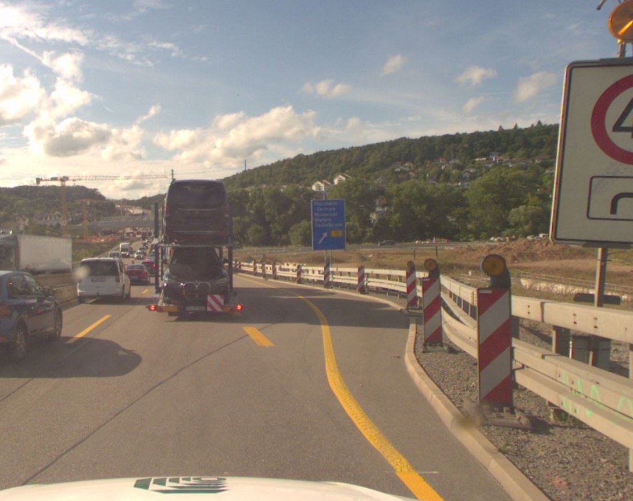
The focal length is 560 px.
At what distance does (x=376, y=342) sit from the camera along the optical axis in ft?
36.9

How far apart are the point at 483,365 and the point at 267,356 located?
403cm

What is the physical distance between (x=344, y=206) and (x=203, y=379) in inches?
1125

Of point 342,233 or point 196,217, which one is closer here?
point 196,217

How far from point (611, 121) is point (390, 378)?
3.68 m

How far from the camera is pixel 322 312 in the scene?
17.3 meters

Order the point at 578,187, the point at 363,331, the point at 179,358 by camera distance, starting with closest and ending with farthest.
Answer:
the point at 578,187
the point at 179,358
the point at 363,331

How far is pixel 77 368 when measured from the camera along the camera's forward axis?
7.46m

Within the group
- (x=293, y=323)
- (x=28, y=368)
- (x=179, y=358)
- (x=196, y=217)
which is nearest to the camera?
(x=28, y=368)

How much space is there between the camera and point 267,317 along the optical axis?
50.7 feet

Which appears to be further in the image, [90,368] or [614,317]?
[614,317]

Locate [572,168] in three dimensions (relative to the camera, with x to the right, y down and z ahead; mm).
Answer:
(2169, -719, 5848)

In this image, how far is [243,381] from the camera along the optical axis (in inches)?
279

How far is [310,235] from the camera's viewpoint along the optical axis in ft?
114

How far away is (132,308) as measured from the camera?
18.2m

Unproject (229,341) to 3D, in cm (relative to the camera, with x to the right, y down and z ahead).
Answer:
(-171, 170, 1058)

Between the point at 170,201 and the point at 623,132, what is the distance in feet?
36.8

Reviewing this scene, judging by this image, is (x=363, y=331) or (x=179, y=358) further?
(x=363, y=331)

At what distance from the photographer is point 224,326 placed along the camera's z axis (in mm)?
13271

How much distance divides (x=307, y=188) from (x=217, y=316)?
65.9 feet

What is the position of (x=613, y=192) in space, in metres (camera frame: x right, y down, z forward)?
(2.49, -0.50, 5.85)

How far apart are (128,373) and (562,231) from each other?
5167 mm

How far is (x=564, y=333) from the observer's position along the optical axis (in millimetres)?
18520
